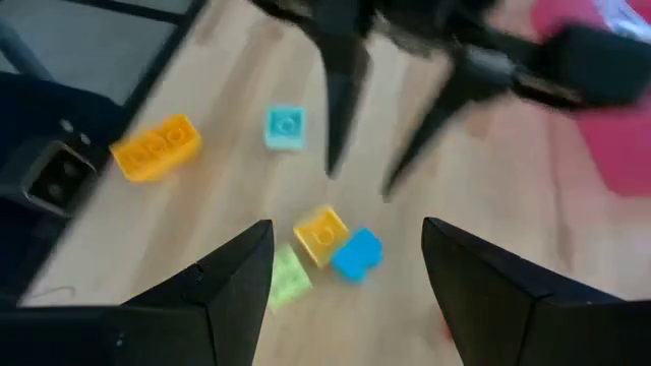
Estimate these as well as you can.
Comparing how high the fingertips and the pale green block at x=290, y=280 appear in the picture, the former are higher.
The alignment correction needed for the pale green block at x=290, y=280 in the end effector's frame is 3.3 cm left and 8.5 cm down.
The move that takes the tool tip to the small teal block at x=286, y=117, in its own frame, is 4.2 cm left, 0.8 cm up and 18.6 cm forward.
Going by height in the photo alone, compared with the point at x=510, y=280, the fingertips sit higher.
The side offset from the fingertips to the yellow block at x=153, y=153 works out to 14.6 cm left.
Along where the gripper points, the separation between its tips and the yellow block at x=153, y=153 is 15.8 cm.
